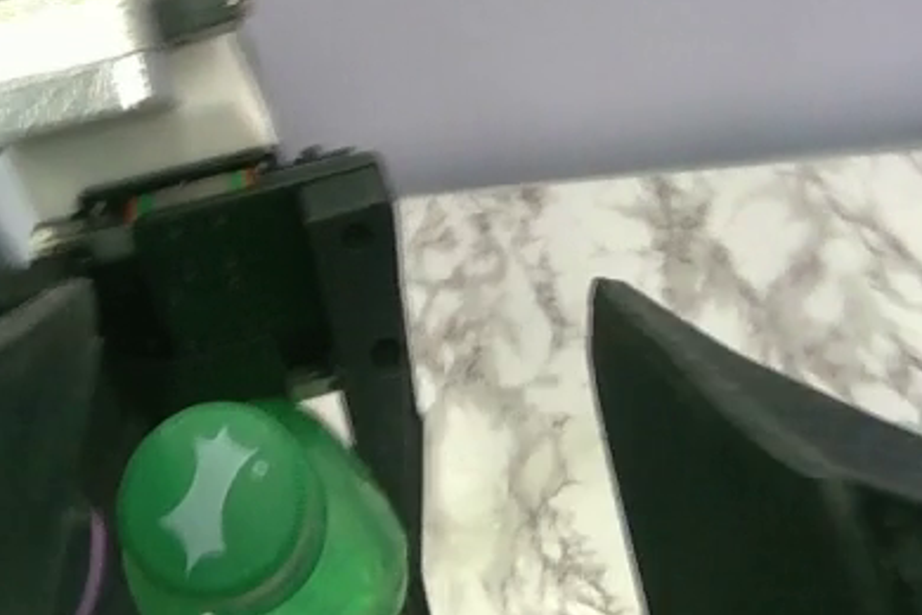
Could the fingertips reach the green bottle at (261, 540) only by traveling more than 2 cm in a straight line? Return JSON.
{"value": true}
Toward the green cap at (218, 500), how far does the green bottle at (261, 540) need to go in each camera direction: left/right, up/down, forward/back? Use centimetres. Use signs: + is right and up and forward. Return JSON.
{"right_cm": -0.7, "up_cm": 0.6, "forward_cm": 0.0}
